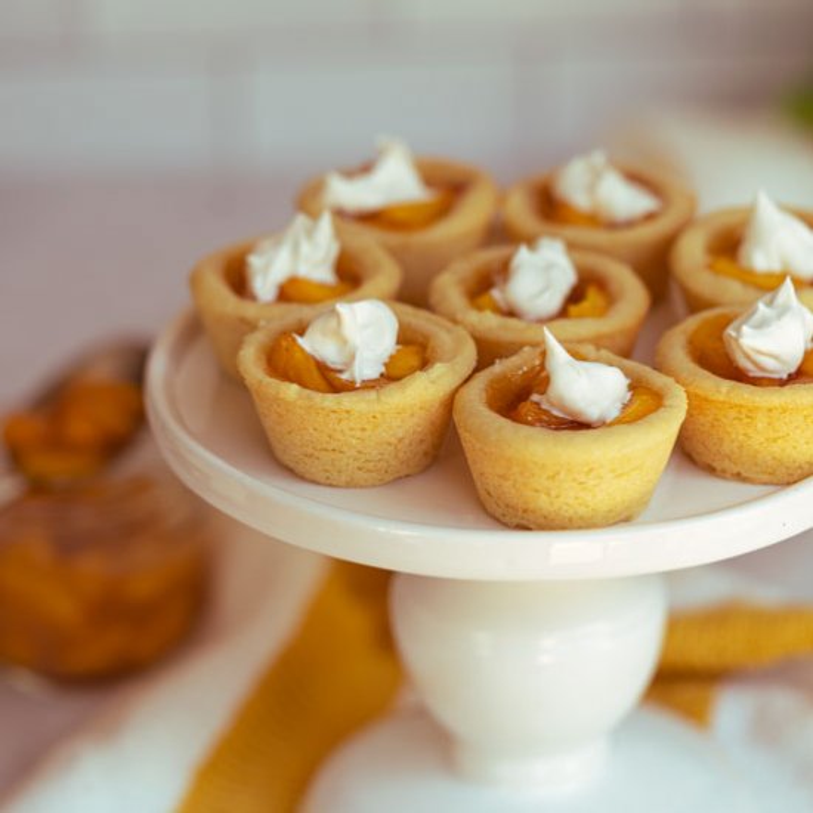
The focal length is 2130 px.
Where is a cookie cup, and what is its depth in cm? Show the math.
Location: (362, 413)
Endpoints: (265, 424), (466, 377)
Apparent size = sqrt((466 - 265)^2 + (424 - 377)^2) = 206 px
Physical size ≈ 4.3 cm
Distance = focal length * physical size / apparent size = 2130 * 4.3 / 206 = 44.5 cm
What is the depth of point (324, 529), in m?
0.42
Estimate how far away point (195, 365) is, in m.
0.50
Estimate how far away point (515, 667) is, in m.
0.47
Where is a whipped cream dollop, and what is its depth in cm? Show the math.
Location: (377, 182)
Endpoints: (322, 200), (417, 169)
Apparent size = sqrt((417 - 322)^2 + (200 - 169)^2) = 100 px
Physical size ≈ 2.5 cm
Distance = focal length * physical size / apparent size = 2130 * 2.5 / 100 = 53.2 cm
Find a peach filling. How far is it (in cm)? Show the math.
Location: (328, 377)
Endpoints: (269, 365), (420, 368)
Apparent size = sqrt((420 - 269)^2 + (368 - 365)^2) = 151 px
Physical size ≈ 3.2 cm
Distance = focal length * physical size / apparent size = 2130 * 3.2 / 151 = 45.1 cm
